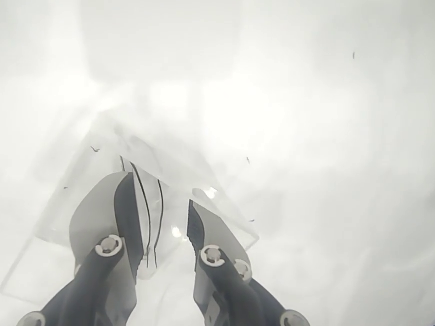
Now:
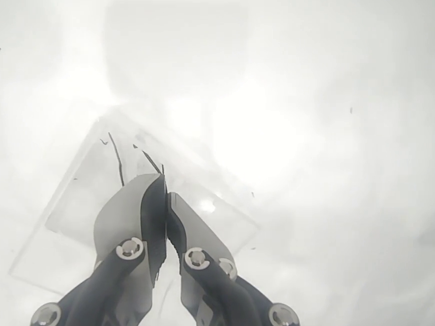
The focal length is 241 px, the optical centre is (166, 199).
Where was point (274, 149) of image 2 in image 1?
[267, 112]
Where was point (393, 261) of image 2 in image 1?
[398, 228]
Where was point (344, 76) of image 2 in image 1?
[339, 23]
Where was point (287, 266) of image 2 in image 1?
[288, 240]
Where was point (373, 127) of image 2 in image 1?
[374, 81]
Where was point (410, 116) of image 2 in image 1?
[412, 67]
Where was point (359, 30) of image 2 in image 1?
out of view
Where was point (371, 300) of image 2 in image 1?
[376, 270]
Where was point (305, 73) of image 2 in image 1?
[295, 21]
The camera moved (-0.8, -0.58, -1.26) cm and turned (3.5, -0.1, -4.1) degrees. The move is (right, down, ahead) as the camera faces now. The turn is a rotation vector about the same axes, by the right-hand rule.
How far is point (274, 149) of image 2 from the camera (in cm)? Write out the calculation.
Match in image 1: (267, 112)
Lens distortion: small
With the camera's turn undone = (267, 112) rotated by (-3.5, 0.1, 4.1) degrees = (271, 135)
Parallax in y = 135 − 149 = -14 px
Pixels from centre = 135 − 199 = -64 px
Depth = (focal length × move down − pixels from centre × move ahead) / parallax = (241 × (-0.58) − (-64) × (-1.26)) / (-14) = (-139.78 − 80.64) / (-14) = -220.42 / (-14) = 15.7 cm
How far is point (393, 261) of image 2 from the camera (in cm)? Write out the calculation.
Match in image 1: (398, 228)
Lens distortion: too large to triangulate
Depth ≈ 21.6 cm
